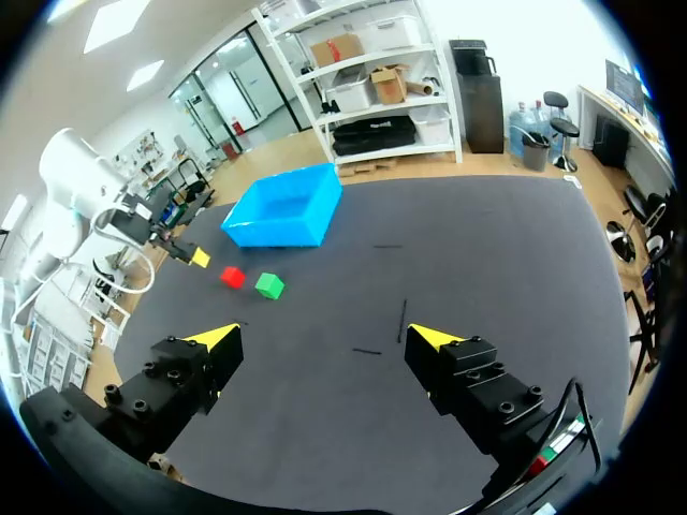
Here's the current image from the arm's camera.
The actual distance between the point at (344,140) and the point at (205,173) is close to 3.27m.
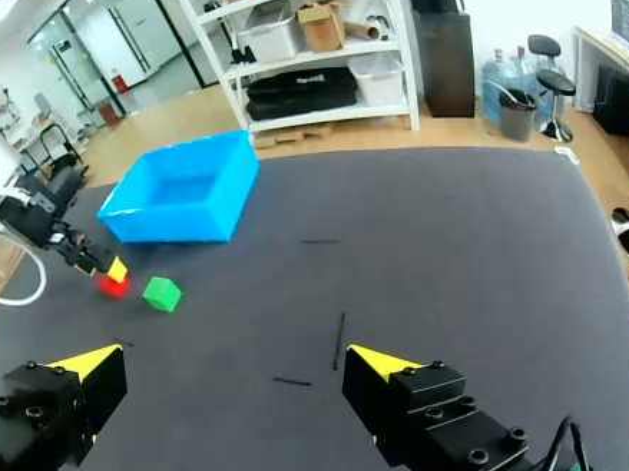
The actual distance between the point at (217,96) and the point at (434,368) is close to 3.29m.
